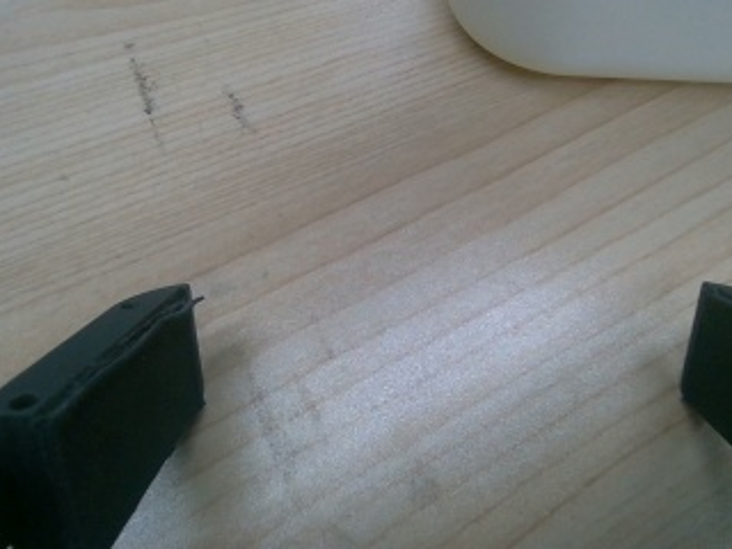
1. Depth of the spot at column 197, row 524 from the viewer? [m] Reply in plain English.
The picture puts the spot at column 197, row 524 at a depth of 0.088 m.
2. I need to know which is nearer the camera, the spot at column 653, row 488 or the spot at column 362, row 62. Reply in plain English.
Of the spot at column 653, row 488 and the spot at column 362, row 62, the camera is closer to the spot at column 653, row 488.
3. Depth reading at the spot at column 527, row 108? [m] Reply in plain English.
The distance from the camera to the spot at column 527, row 108 is 0.127 m.
